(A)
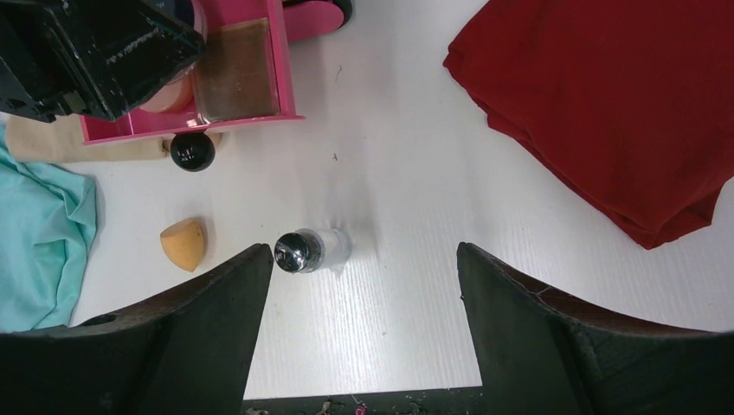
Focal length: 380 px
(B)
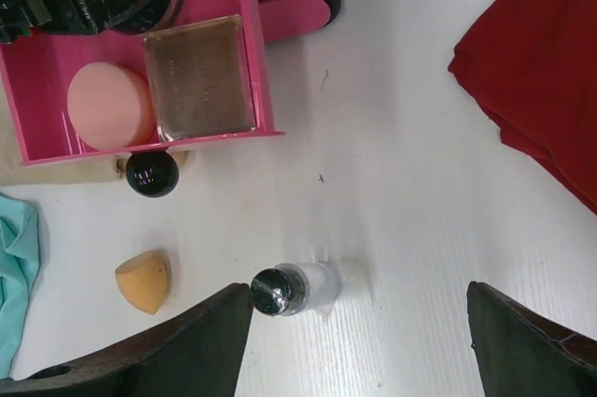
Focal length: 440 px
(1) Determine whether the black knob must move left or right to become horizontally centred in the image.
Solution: Right.
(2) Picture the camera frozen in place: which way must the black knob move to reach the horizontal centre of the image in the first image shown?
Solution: Right.
